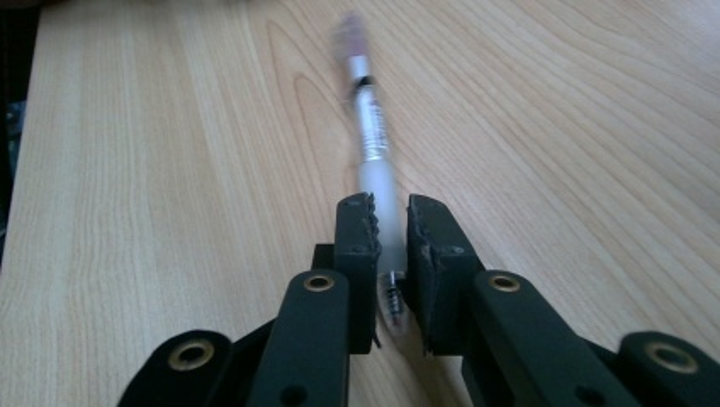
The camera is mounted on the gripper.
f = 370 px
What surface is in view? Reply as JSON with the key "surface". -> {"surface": "light wood-grain tabletop"}
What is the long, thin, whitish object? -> A pen
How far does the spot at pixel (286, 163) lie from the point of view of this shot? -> about 139 mm
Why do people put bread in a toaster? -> People put bread in a toaster to make it warm, brown and crisp.
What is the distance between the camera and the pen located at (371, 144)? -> about 133 mm
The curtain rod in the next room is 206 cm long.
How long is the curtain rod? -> The curtain rod is 206 cm long.
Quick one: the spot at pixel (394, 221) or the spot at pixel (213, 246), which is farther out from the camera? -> the spot at pixel (213, 246)
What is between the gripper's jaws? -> The lower end of a pen
